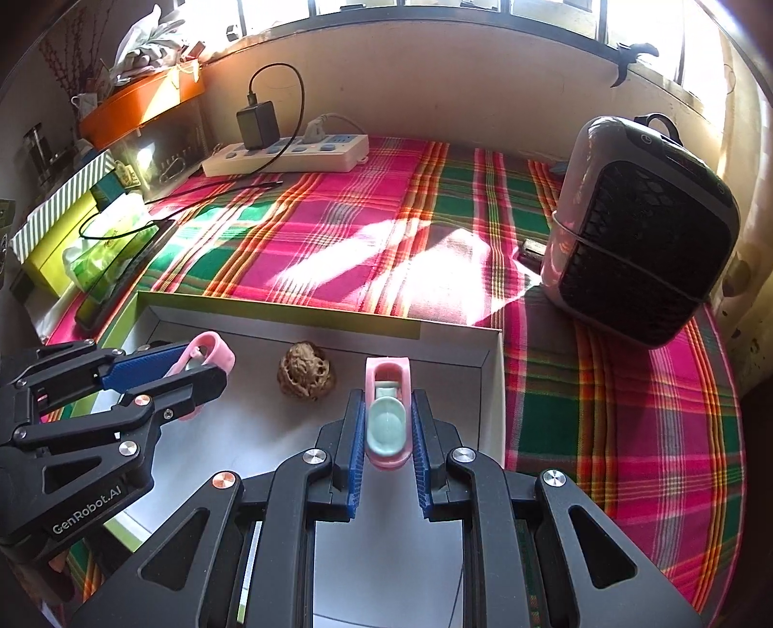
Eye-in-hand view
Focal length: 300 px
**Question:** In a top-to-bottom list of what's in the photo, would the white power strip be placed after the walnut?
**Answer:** No.

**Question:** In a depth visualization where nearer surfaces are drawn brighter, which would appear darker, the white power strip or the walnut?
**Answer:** The white power strip.

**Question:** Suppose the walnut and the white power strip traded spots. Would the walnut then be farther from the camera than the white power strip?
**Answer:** Yes.

